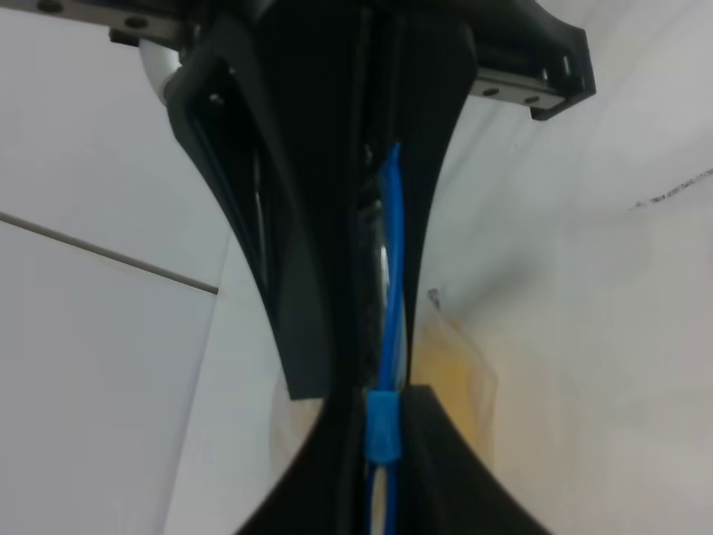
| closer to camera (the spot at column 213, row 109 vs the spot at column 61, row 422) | The spot at column 213, row 109 |
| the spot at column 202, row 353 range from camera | 506 millimetres |
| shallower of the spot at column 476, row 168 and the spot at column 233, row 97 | The spot at column 233, row 97 |
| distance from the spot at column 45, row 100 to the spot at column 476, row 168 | 308 millimetres |
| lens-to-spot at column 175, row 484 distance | 478 millimetres |
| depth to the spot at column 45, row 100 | 468 millimetres |
